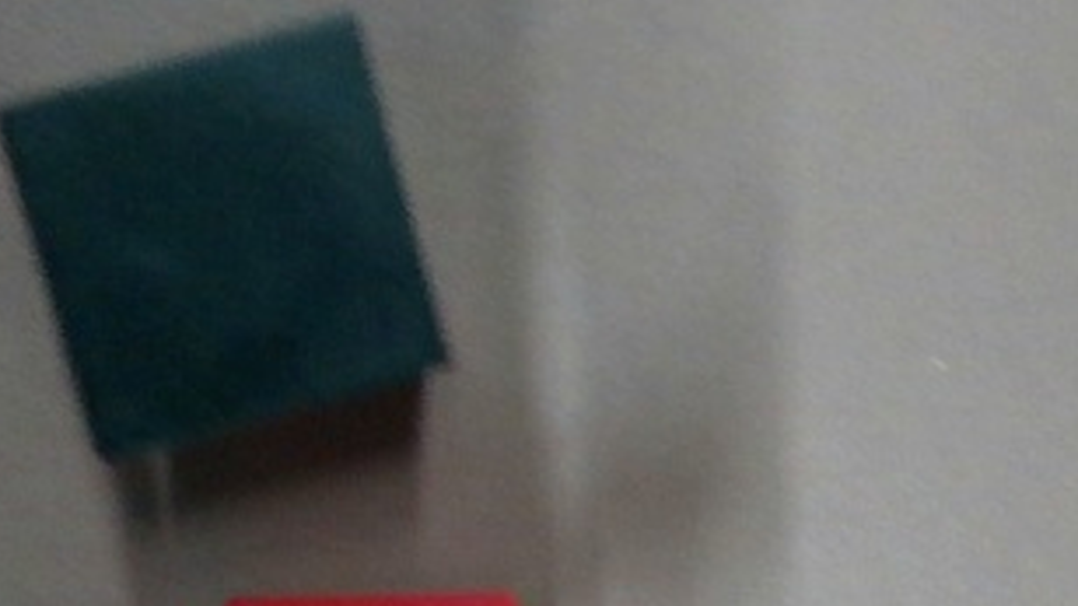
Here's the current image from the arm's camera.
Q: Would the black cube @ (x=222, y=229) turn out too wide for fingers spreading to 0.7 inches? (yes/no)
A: yes
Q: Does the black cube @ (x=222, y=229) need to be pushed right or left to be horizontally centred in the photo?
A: right
